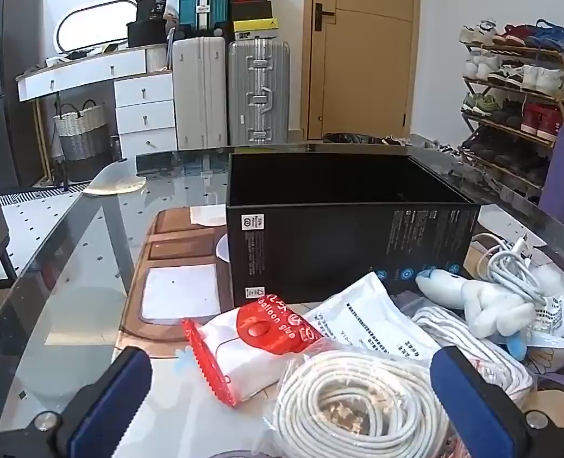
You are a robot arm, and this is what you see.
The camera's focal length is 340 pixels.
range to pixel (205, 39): 158.4 cm
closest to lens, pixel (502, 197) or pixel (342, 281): pixel (342, 281)
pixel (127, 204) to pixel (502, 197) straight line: 55.2 cm
